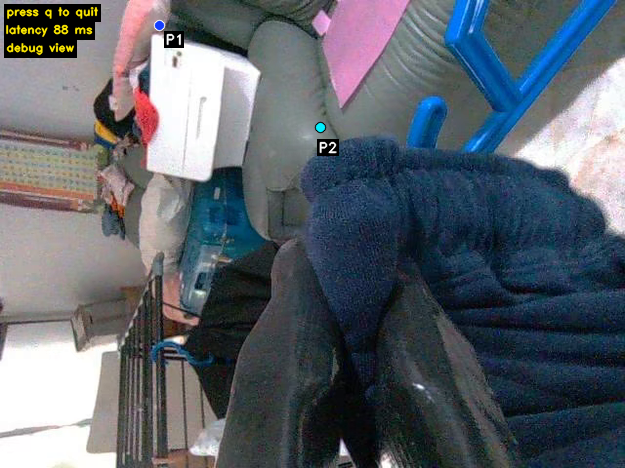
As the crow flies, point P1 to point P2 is fifty-seven centimetres.
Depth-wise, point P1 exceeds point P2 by fifteen centimetres.
